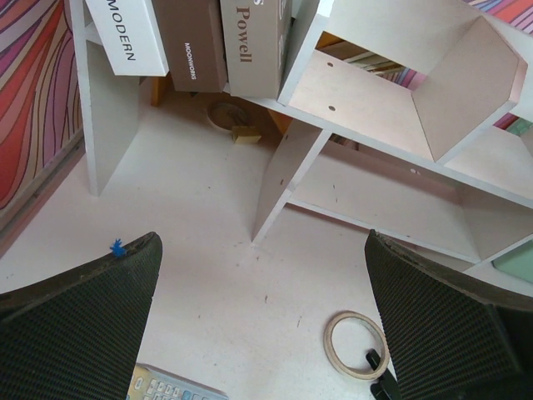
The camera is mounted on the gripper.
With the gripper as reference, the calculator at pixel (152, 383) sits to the left.
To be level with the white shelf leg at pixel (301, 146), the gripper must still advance 9.0 in.
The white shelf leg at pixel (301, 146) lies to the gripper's right.
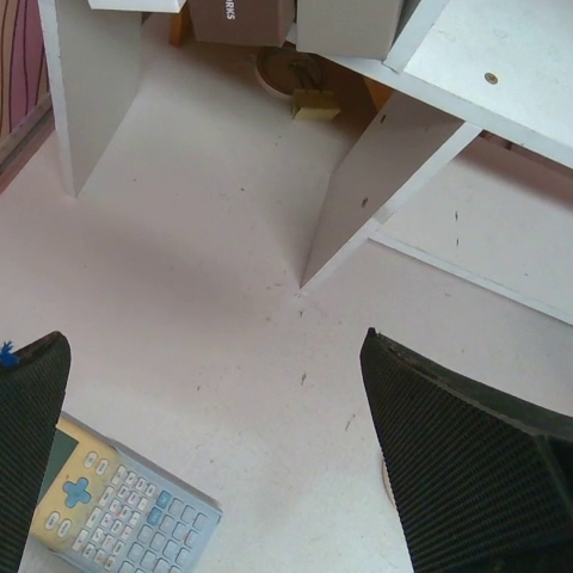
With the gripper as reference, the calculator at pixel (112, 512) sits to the left.
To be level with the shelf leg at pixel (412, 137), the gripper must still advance 7.9 in.
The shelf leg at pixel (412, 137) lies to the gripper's right.
